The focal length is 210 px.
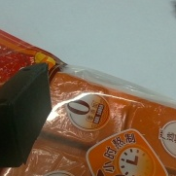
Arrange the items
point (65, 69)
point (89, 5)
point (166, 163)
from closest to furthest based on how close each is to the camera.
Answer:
point (166, 163)
point (65, 69)
point (89, 5)

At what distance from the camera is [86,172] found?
0.148 m

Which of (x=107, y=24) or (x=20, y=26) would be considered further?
(x=107, y=24)

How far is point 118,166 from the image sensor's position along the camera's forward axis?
0.496ft

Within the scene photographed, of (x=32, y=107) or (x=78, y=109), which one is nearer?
(x=32, y=107)

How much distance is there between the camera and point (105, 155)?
15.5 cm

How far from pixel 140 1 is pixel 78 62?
16.9cm

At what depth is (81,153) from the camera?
0.156 m

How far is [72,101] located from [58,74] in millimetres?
33

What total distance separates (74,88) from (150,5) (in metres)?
0.212

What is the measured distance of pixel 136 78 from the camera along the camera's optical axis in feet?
0.745

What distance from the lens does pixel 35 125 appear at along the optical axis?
0.091 m

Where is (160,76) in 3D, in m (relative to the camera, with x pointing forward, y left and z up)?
(0.234, -0.083, 0.013)

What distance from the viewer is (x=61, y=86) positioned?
18.9 cm

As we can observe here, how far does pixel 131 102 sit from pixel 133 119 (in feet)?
0.059

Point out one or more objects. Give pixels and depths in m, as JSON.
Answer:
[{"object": "orange packet", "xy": [120, 154], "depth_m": 0.157}]

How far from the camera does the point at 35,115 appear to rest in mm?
91

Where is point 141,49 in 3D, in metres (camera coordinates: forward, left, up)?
(0.258, -0.067, 0.049)
